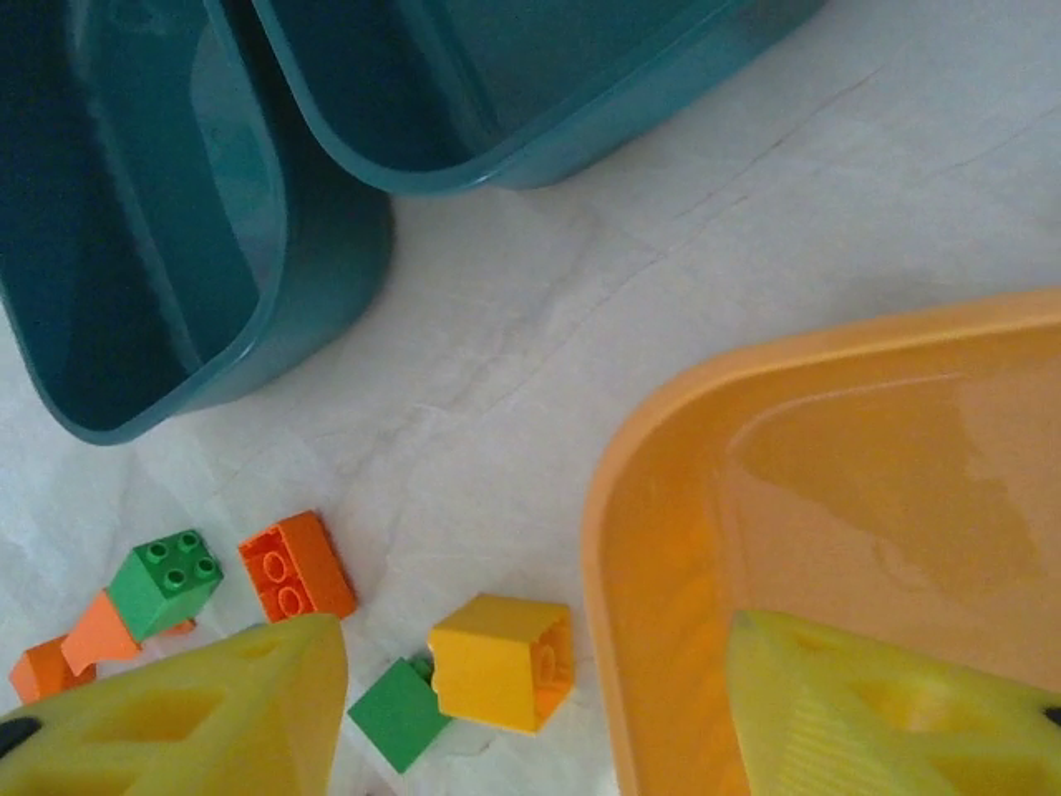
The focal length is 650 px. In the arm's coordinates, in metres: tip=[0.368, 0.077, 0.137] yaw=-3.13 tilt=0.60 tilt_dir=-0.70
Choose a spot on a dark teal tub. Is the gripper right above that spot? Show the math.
Dark teal tub: pixel (428, 95)
Where the gripper would land: (711, 485)
Offset right in the picture ~ -0.095 m
Offset up in the picture ~ 0.130 m
Picture right, in the arm's axes = (cos(yaw), sin(yaw)) = (cos(-3.13), sin(-3.13)) = (-1.000, -0.012)
Picture up, in the arm's axes = (-sin(yaw), cos(yaw)) = (0.012, -1.000)
Move = offset right * picture right + offset up * picture up = -0.095 * (-1.000, -0.012) + 0.130 * (0.012, -1.000) = (0.097, -0.129) m
Goal = tip + move = (0.368, 0.077) + (0.097, -0.129) = (0.465, -0.052) m
Distance to move = sqrt(0.097**2 + (-0.129)**2) = 0.161 m
Lined up (within 0.02 m)? 0.161 >= 0.02, so no
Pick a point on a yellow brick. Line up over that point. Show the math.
Yellow brick: pixel (503, 650)
Where the gripper would land: (711, 485)
Offset right in the picture ~ -0.062 m
Offset up in the picture ~ -0.056 m
Picture right, in the arm's axes = (cos(yaw), sin(yaw)) = (cos(-3.13), sin(-3.13)) = (-1.000, -0.012)
Picture up, in the arm's axes = (-sin(yaw), cos(yaw)) = (0.012, -1.000)
Move = offset right * picture right + offset up * picture up = -0.062 * (-1.000, -0.012) + (-0.056) * (0.012, -1.000) = (0.061, 0.057) m
Goal = tip + move = (0.368, 0.077) + (0.061, 0.057) = (0.429, 0.134) m
Distance to move = sqrt(0.061**2 + 0.057**2) = 0.083 m
Lined up before moving (within 0.02 m)? 0.083 >= 0.02, so no
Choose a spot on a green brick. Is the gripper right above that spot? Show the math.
Green brick: pixel (168, 579)
Where the gripper would land: (711, 485)
Offset right in the picture ~ -0.243 m
Offset up in the picture ~ -0.063 m
Picture right, in the arm's axes = (cos(yaw), sin(yaw)) = (cos(-3.13), sin(-3.13)) = (-1.000, -0.012)
Picture up, in the arm's axes = (-sin(yaw), cos(yaw)) = (0.012, -1.000)
Move = offset right * picture right + offset up * picture up = -0.243 * (-1.000, -0.012) + (-0.063) * (0.012, -1.000) = (0.242, 0.066) m
Goal = tip + move = (0.368, 0.077) + (0.242, 0.066) = (0.610, 0.143) m
Distance to move = sqrt(0.242**2 + 0.066**2) = 0.251 m
Lined up (within 0.02 m)? 0.251 >= 0.02, so no
